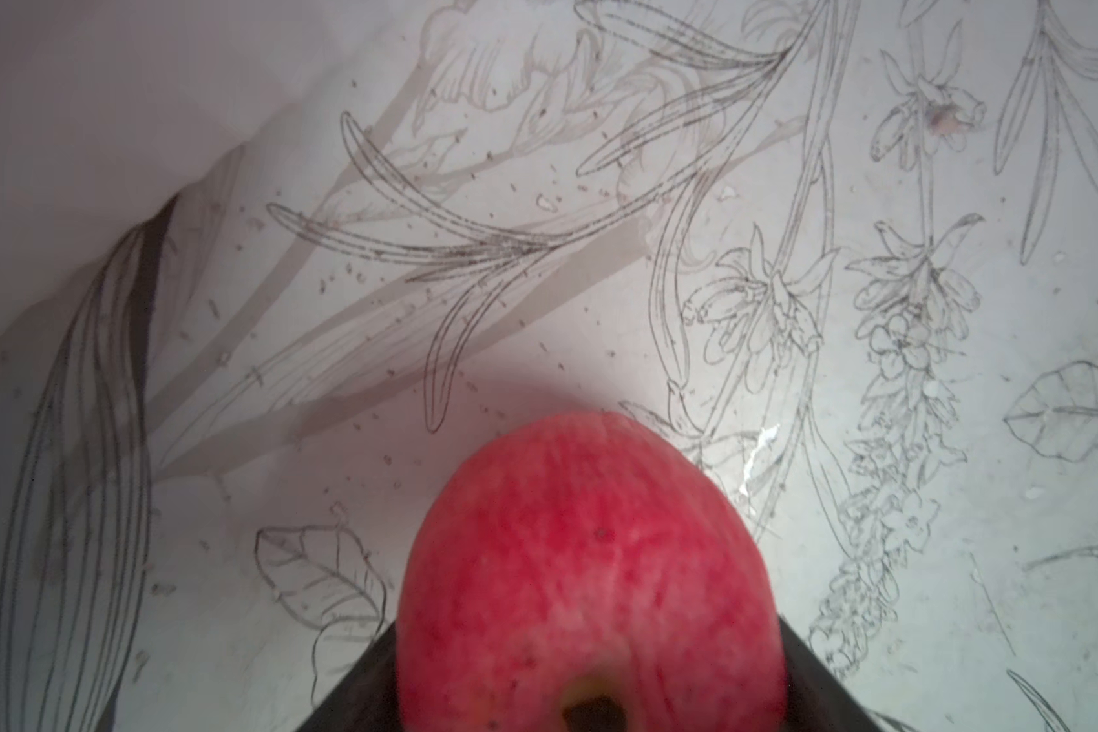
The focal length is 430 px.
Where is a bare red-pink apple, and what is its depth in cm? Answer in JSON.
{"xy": [588, 628], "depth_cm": 6.1}
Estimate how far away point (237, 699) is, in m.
0.129
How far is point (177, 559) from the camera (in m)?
0.124
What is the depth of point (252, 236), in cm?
11.8
